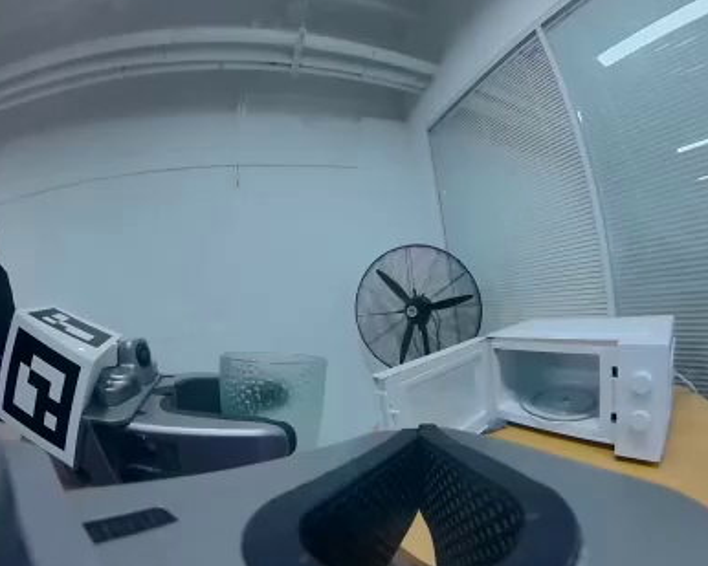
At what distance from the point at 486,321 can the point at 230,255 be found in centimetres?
163.3

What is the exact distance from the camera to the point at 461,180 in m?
1.63

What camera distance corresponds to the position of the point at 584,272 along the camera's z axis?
907 mm

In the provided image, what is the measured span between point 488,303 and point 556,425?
109.3 cm

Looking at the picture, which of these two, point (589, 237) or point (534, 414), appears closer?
point (534, 414)

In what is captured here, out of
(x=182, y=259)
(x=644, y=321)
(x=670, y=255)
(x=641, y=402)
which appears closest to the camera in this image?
(x=641, y=402)

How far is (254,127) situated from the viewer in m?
1.86

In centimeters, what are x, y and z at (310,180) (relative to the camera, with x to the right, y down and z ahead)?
(-31.3, -71.0, 191.2)

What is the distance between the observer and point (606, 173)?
759 mm

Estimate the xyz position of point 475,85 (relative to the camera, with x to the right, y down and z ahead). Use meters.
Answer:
(0.679, -1.224, 1.375)

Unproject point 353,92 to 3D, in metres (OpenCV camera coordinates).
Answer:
(-0.067, -1.575, 2.085)

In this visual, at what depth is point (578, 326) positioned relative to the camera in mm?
545

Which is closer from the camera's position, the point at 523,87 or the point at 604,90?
the point at 604,90

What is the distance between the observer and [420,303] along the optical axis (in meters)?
1.57

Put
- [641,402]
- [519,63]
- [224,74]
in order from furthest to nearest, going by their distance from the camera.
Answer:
[224,74]
[519,63]
[641,402]

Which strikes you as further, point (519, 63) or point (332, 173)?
point (332, 173)

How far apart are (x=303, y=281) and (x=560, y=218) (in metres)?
1.50

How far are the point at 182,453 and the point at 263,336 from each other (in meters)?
1.67

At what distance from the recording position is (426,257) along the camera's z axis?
1541 millimetres

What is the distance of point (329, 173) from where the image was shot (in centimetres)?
194.5

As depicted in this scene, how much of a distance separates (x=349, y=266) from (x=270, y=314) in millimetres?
589

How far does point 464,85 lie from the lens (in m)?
1.43

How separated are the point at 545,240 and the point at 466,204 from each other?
626 millimetres
